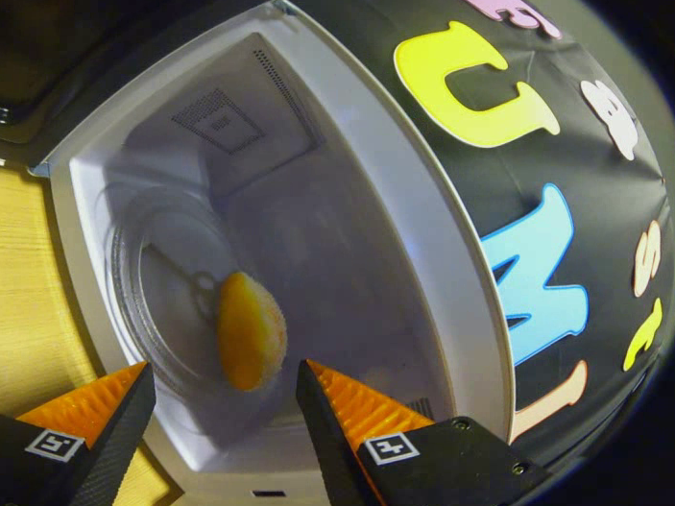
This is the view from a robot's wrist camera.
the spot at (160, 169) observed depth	0.236 meters
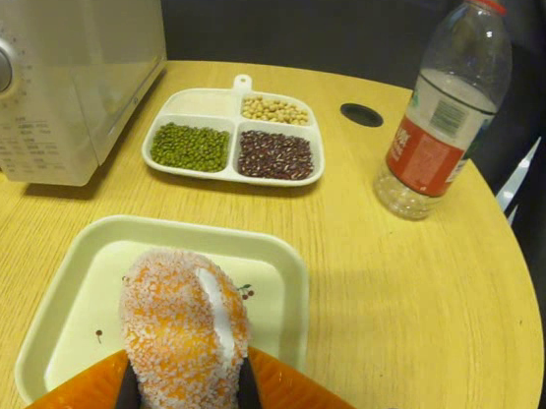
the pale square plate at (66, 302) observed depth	0.153 meters
